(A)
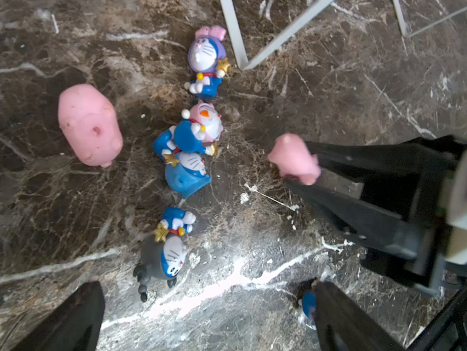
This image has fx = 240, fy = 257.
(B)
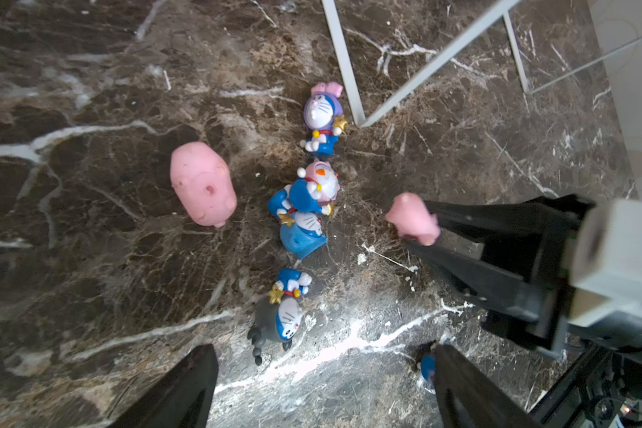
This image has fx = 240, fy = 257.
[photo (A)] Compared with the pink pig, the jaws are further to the right in the image.
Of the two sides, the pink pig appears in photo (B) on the left.
